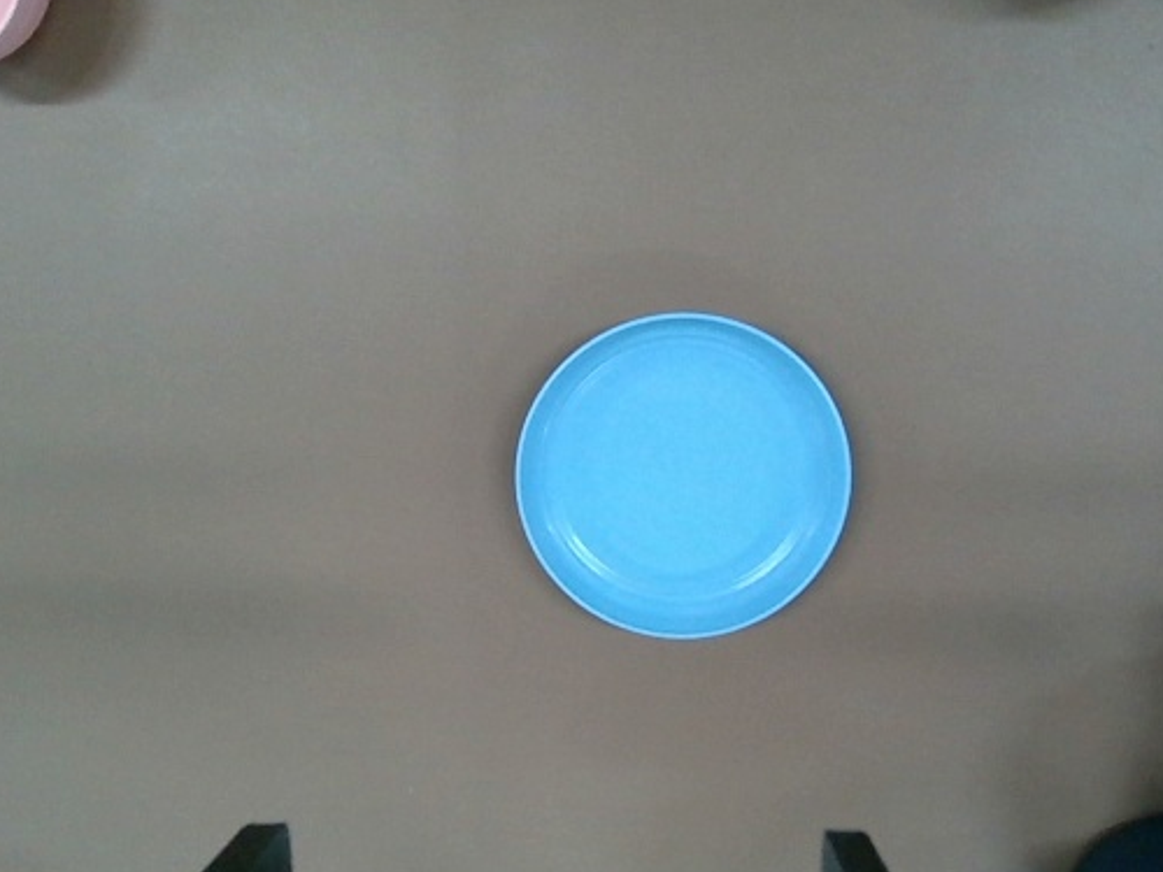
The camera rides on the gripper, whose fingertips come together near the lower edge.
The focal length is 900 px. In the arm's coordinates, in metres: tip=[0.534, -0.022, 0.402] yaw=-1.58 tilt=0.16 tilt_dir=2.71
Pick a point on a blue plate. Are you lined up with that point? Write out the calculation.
Blue plate: pixel (682, 461)
Spot straight below the gripper: (642, 455)
Gap right in the picture ≈ 0.024 m
Gap up in the picture ≈ -0.004 m
Picture right, in the arm's axes = (cos(yaw), sin(yaw)) = (cos(-1.58), sin(-1.58)) = (-0.009, -1.000)
Picture up, in the arm's axes = (-sin(yaw), cos(yaw)) = (1.000, -0.009)
Move = gap right × picture right + gap up × picture up = 0.024 × (-0.009, -1.000) + (-0.004) × (1.000, -0.009) = (-0.004, -0.024) m
Target = tip + move = (0.534, -0.022) + (-0.004, -0.024) = (0.530, -0.046) m
Distance to move = √((-0.004)² + (-0.024)²) = 0.024 m
Lined up (within 0.02 m)? 0.024 ≥ 0.02, so no
